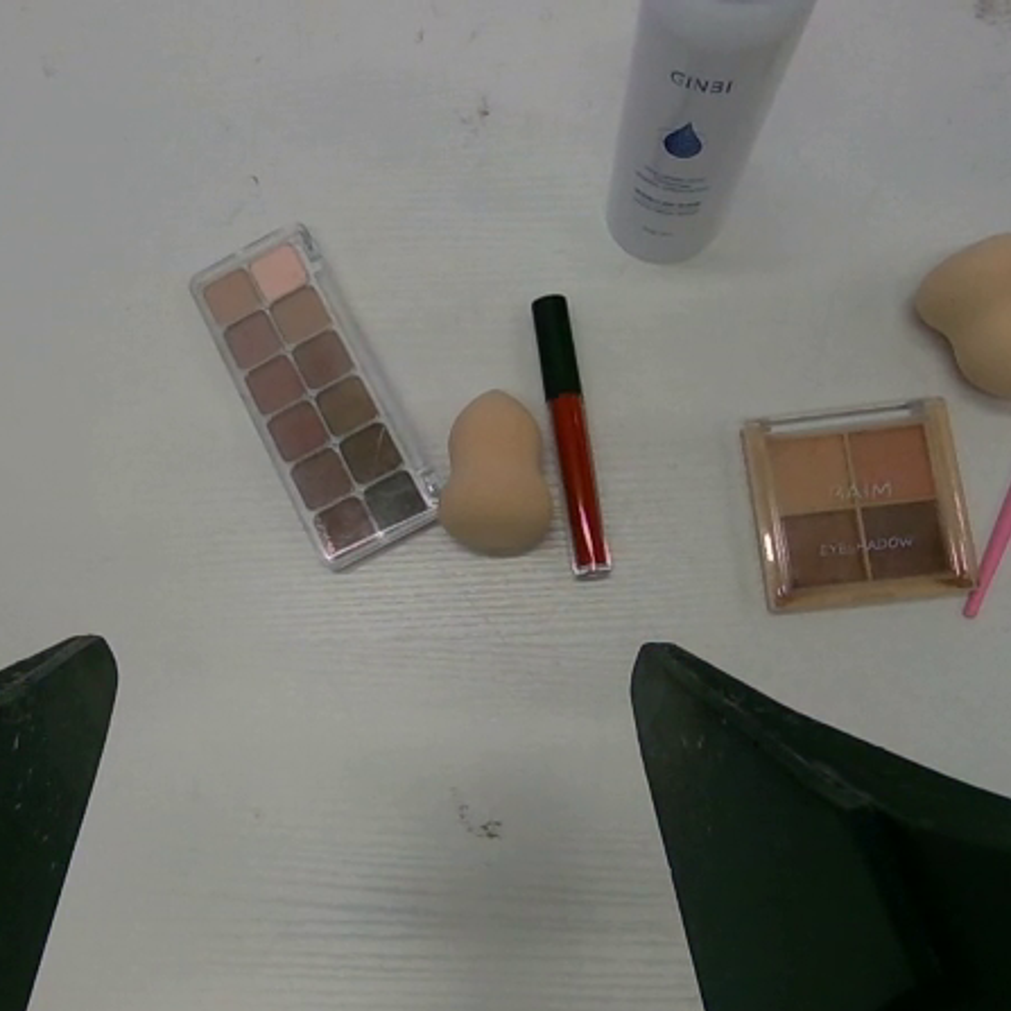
If a depth image from this camera shows near things brighter, would the white bottle seen at (x=713, y=57) appear darker than the long eyeshadow palette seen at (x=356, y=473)?
no
If the arm slides the red lip tube to the left in the image, does that move it toward or away from the long eyeshadow palette?
toward
Suppose an object were set at the exact midpoint of the long eyeshadow palette and the white bottle seen at (x=713, y=57). Would it show up left of the long eyeshadow palette in the image?
no
In the OpenGL convention, where the camera looks down the negative z axis, which object has a z value nearer to zero, the long eyeshadow palette or the white bottle seen at (x=713, y=57)?
the white bottle
